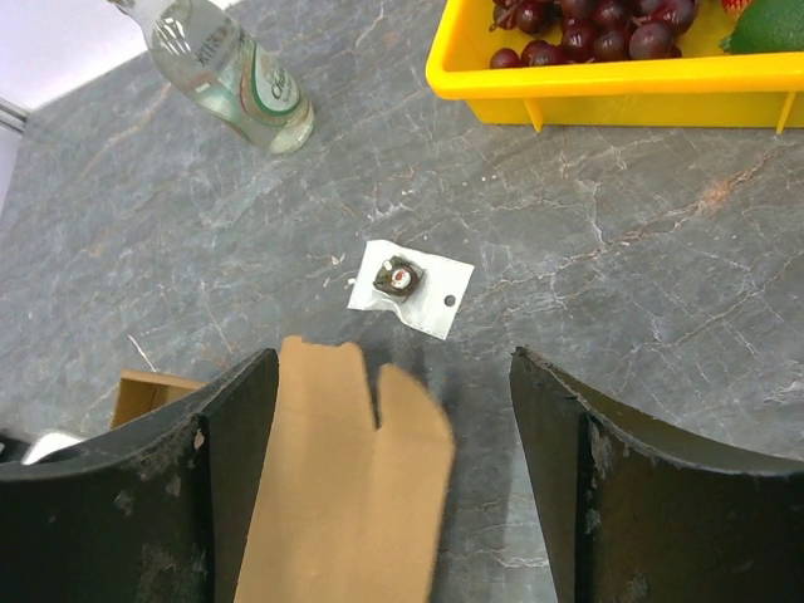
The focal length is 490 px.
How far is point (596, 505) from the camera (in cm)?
8.9
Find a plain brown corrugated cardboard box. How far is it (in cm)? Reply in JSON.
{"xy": [344, 530], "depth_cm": 29.3}
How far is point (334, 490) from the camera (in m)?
0.300
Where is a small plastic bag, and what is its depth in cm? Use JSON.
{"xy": [429, 308], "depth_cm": 32.2}
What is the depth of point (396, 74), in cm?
39.5
